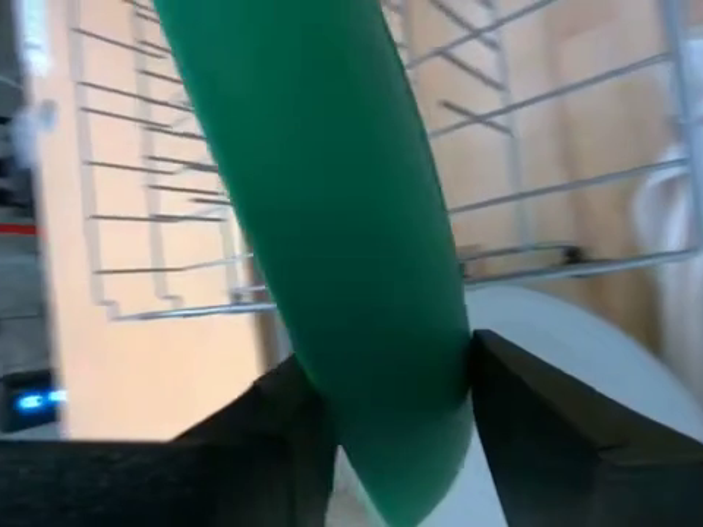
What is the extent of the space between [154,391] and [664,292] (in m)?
0.748

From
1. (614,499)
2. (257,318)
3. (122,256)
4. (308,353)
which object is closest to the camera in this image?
(614,499)

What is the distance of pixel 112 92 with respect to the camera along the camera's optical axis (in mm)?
838

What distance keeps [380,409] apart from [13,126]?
362.7 centimetres

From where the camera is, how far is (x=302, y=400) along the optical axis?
70 millimetres

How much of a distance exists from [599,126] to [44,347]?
3.424 meters

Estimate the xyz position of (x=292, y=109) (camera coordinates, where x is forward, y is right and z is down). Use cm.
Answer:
(7.0, -0.9, -2.3)

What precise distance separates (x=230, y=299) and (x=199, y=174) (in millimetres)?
186

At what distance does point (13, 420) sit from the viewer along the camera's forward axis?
2.207m

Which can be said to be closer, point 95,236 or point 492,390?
point 492,390

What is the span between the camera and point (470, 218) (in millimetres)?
415

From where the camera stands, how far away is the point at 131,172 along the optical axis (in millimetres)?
806

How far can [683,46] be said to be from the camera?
0.295 metres

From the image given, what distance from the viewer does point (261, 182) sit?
0.239 ft

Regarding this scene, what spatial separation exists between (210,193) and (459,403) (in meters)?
0.619

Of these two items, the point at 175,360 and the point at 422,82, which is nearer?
the point at 422,82

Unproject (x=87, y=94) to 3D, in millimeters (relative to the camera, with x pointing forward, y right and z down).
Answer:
(906, -509, -325)

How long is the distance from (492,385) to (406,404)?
0.65 inches

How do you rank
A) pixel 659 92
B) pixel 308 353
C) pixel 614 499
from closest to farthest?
pixel 614 499 → pixel 308 353 → pixel 659 92

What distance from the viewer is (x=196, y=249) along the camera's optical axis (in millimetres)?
690

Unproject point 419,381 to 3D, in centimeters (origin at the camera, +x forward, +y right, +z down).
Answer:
(8.8, 1.3, 2.2)

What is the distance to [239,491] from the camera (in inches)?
1.62

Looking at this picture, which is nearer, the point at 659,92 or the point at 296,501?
the point at 296,501
